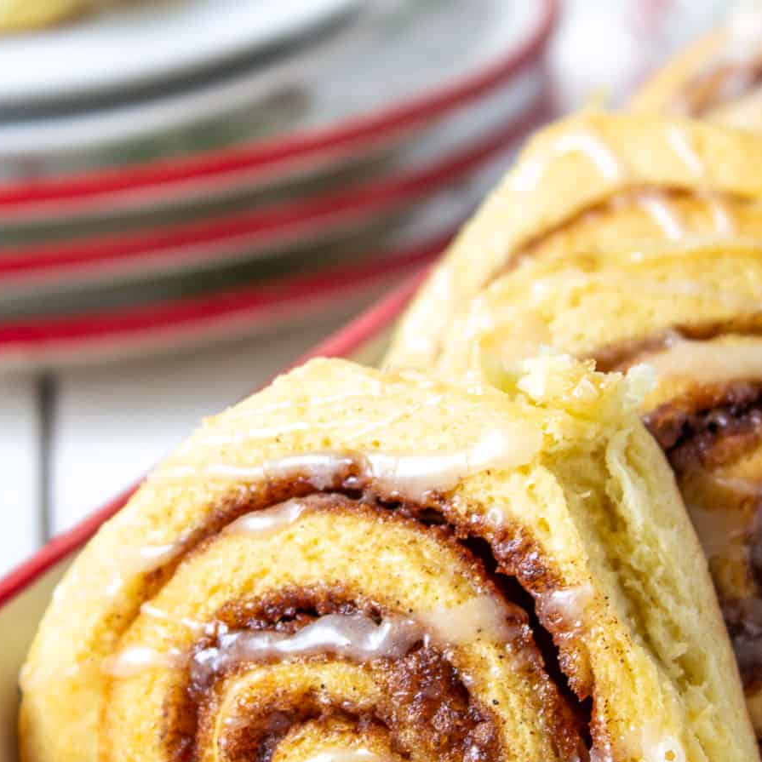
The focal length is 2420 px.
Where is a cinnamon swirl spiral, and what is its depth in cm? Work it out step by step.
Position in the image: (419, 650)
Endpoints: (71, 569), (751, 737)
Apparent span = sqrt((751 - 71)**2 + (737 - 569)**2) = 700 px
True span ~ 7.8 cm
Distance = focal length * true span / apparent span = 2420 * 7.8 / 700 = 27.0 cm
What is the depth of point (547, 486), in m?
0.262
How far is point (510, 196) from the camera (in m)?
0.346
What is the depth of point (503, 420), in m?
0.264
